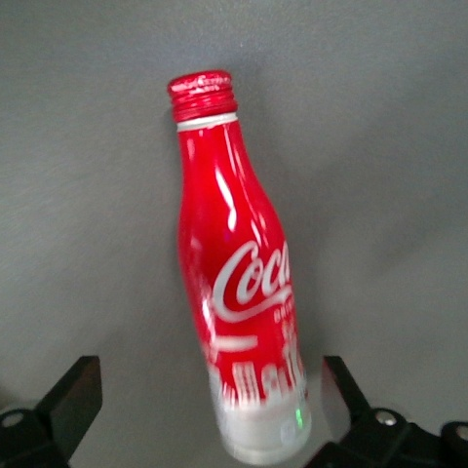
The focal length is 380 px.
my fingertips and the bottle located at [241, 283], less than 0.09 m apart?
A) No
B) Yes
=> B
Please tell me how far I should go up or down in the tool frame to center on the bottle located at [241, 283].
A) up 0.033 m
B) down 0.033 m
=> A
